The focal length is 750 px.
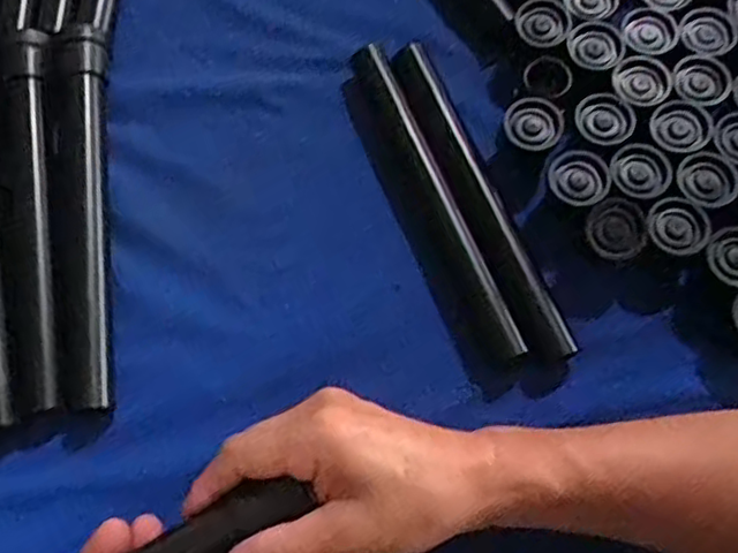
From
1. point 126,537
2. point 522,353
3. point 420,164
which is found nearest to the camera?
point 126,537

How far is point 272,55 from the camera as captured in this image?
49.4cm

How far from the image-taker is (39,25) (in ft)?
1.608

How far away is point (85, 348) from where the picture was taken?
16.55 inches

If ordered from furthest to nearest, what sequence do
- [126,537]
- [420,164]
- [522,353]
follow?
1. [420,164]
2. [522,353]
3. [126,537]

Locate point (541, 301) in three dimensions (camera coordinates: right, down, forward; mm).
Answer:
(97, 14, 418)

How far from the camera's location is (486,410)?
0.426 meters

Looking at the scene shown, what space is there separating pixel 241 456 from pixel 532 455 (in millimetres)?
135

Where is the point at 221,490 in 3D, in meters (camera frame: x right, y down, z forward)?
(-0.068, 0.098, 0.343)

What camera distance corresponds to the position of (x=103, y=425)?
1.372ft

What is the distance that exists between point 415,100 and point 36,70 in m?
0.240

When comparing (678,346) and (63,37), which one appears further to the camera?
(63,37)

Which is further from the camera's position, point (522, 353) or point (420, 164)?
point (420, 164)

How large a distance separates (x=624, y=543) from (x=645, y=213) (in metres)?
0.175

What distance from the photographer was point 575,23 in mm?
449

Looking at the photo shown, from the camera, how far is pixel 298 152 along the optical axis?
47.4 centimetres

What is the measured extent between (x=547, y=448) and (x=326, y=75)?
27.2cm

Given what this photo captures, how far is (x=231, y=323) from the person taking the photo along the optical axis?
1.437 feet

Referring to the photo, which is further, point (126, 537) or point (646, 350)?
point (646, 350)

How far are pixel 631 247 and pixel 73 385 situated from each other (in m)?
0.319

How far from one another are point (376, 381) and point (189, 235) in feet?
0.475

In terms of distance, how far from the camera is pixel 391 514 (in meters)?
0.331

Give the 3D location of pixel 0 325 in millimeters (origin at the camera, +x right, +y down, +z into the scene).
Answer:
(-210, 28, 425)
